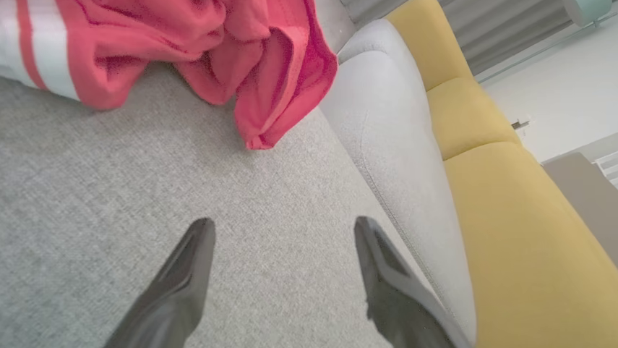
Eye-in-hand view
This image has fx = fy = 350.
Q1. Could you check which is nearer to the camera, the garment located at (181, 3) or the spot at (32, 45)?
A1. the spot at (32, 45)

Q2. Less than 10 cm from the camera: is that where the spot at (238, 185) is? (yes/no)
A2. no

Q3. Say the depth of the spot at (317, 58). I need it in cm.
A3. ~20.1 cm

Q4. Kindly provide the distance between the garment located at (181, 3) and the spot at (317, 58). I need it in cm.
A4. ~8.6 cm

